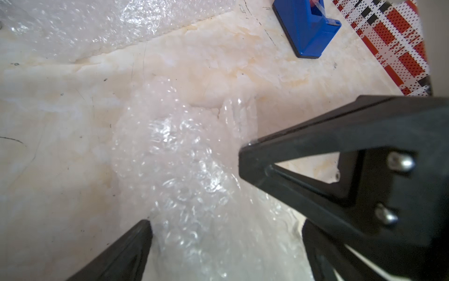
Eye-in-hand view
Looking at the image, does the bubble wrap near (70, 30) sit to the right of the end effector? no
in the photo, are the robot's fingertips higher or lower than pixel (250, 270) higher
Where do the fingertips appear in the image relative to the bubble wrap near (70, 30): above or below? below
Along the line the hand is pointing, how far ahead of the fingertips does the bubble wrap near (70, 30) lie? 102 millimetres
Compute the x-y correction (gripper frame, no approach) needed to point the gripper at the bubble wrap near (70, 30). left: 138 millimetres, up: 105 millimetres
